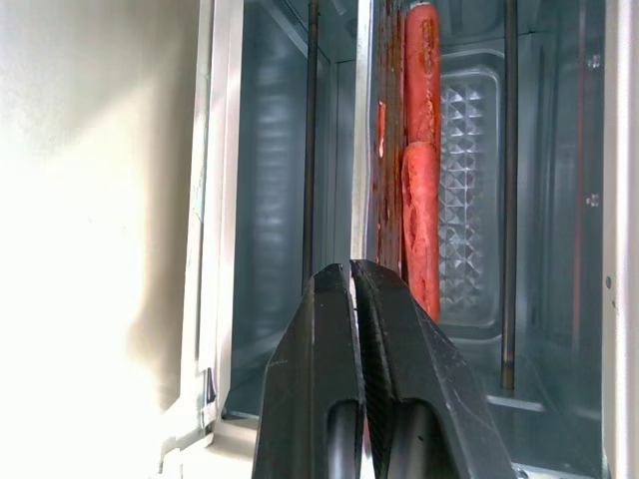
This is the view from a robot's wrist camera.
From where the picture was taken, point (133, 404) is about 210 millimeters away.
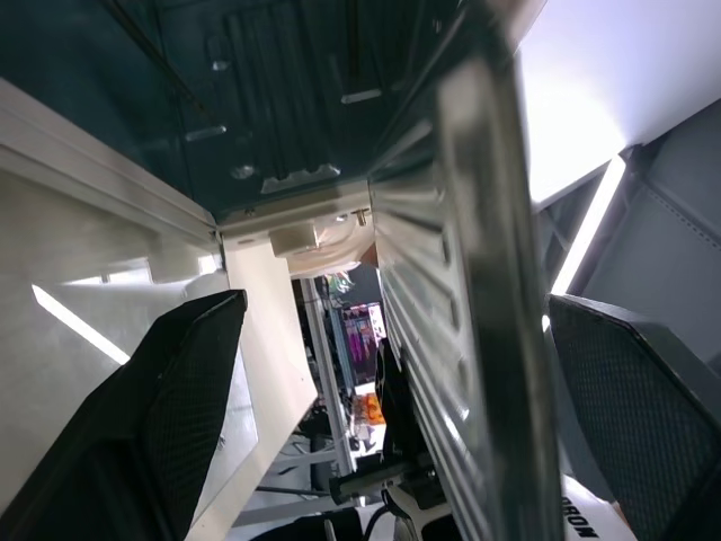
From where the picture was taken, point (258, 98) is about 259 millimeters away.
